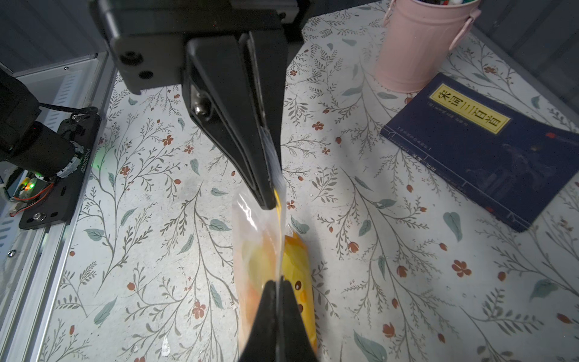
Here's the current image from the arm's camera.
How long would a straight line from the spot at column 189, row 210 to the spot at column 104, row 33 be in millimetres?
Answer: 232 millimetres
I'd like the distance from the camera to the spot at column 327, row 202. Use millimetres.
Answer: 257 millimetres
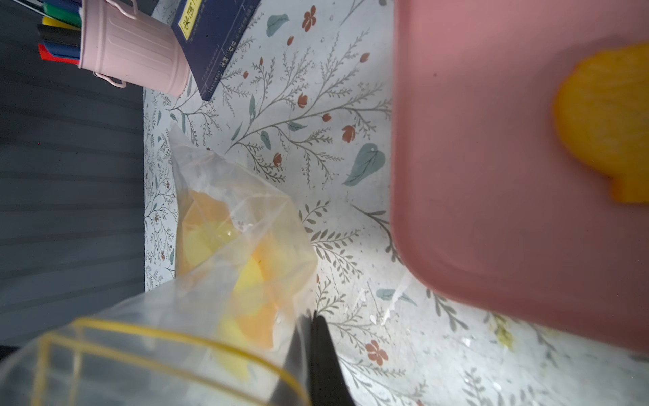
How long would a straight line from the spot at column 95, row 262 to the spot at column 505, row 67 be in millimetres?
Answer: 692 millimetres
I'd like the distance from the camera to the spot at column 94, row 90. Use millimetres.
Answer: 489 millimetres
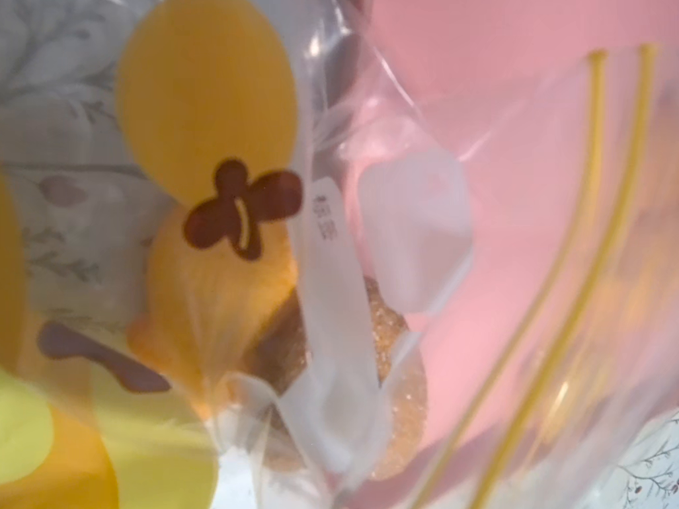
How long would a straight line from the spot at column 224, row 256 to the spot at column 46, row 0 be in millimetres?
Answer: 53 millimetres
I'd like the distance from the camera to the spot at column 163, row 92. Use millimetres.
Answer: 90 millimetres
